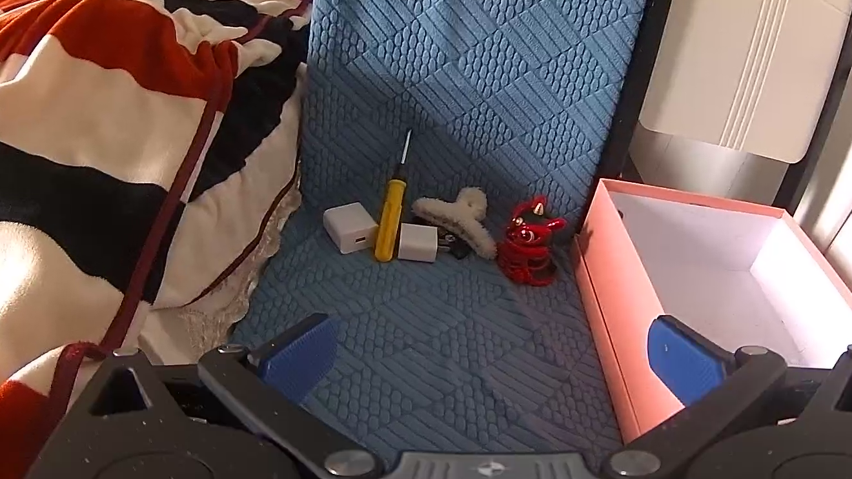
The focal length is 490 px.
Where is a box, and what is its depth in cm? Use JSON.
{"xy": [732, 268], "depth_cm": 60.4}
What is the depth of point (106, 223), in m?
0.224
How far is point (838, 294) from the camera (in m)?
0.471
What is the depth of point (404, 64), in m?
0.476
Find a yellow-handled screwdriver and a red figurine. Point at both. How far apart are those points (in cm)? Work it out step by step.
Yellow-handled screwdriver: pixel (395, 190), depth ≈ 51.4 cm
Red figurine: pixel (525, 254), depth ≈ 51.9 cm
Offset in the image plane ≈ 15.4 cm
Depth offset = 51.9 - 51.4 = 0.5 cm
Total distance = √(offset in the image plane² + depth offset²) = √(15.4² + 0.5²) = 15.4 cm
